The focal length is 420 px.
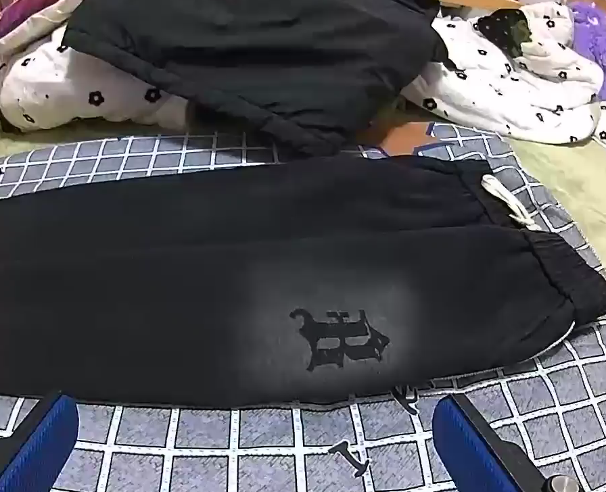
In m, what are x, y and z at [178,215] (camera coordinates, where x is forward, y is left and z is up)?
(0.435, 0.134, 0.034)

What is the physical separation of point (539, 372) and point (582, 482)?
10.5 cm

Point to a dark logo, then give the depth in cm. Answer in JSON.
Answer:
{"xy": [339, 339], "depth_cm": 30.6}

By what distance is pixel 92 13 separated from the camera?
513 mm

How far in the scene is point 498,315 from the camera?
32.7 cm

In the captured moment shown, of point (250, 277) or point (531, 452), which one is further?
point (250, 277)

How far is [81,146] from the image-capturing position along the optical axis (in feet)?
1.846

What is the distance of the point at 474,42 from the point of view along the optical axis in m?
0.941

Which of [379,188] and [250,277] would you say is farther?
[379,188]

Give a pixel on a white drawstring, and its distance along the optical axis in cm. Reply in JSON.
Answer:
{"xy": [511, 201], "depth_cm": 43.7}

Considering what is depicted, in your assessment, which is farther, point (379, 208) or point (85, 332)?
point (379, 208)

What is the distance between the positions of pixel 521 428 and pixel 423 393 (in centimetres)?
8.4

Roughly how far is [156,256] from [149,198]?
0.130m

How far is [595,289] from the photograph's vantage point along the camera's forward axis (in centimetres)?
32.8

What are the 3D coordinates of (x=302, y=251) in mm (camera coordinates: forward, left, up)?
(365, 0, -5)

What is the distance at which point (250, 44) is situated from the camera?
0.516 meters

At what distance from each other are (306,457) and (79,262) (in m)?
0.266

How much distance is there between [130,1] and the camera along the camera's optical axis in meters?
0.520

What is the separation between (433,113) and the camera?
73.2 centimetres
